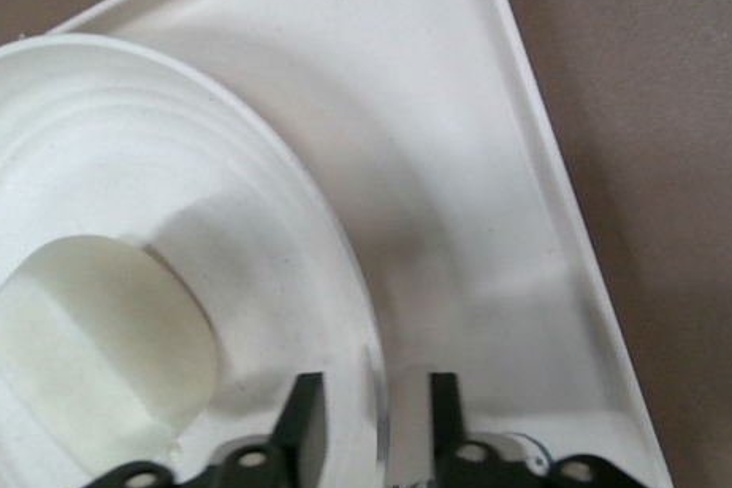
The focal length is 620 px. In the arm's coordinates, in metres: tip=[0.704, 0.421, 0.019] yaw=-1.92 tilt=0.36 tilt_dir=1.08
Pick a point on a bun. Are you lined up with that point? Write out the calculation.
Bun: at (97, 347)
Spot straight below the gripper: (380, 401)
Error right in the image ≈ -0.062 m
Error up in the image ≈ 0.020 m
Image right, in the arm's axes = (cos(yaw), sin(yaw)) = (cos(-1.92), sin(-1.92)) = (-0.342, -0.940)
Image up, in the arm's axes = (-sin(yaw), cos(yaw)) = (0.940, -0.342)
Move = error right * image right + error up * image up = -0.062 * (-0.342, -0.940) + 0.020 * (0.940, -0.342) = (0.040, 0.051) m
Goal = tip + move = (0.704, 0.421) + (0.040, 0.051) = (0.744, 0.472) m
Length of the move = sqrt(0.040^2 + 0.051^2) = 0.065 m
Lined up (within 0.02 m)? 0.065 >= 0.02, so no
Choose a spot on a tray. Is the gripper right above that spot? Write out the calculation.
Tray: at (412, 38)
Spot straight below the gripper: (380, 401)
Error right in the image ≈ 0.008 m
Error up in the image ≈ 0.098 m
Image right, in the arm's axes = (cos(yaw), sin(yaw)) = (cos(-1.92), sin(-1.92)) = (-0.342, -0.940)
Image up, in the arm's axes = (-sin(yaw), cos(yaw)) = (0.940, -0.342)
Move = error right * image right + error up * image up = 0.008 * (-0.342, -0.940) + 0.098 * (0.940, -0.342) = (0.089, -0.041) m
Goal = tip + move = (0.704, 0.421) + (0.089, -0.041) = (0.793, 0.380) m
Length of the move = sqrt(0.089^2 + (-0.041)^2) = 0.098 m
Lined up (within 0.02 m)? 0.098 >= 0.02, so no
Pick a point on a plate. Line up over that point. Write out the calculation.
Plate: at (113, 118)
Spot straight below the gripper: (380, 401)
Error right in the image ≈ -0.082 m
Error up in the image ≈ 0.079 m
Image right, in the arm's axes = (cos(yaw), sin(yaw)) = (cos(-1.92), sin(-1.92)) = (-0.342, -0.940)
Image up, in the arm's axes = (-sin(yaw), cos(yaw)) = (0.940, -0.342)
Move = error right * image right + error up * image up = -0.082 * (-0.342, -0.940) + 0.079 * (0.940, -0.342) = (0.102, 0.050) m
Goal = tip + move = (0.704, 0.421) + (0.102, 0.050) = (0.806, 0.471) m
Length of the move = sqrt(0.102^2 + 0.050^2) = 0.114 m
Lined up before the move (within 0.02 m)? 0.114 >= 0.02, so no
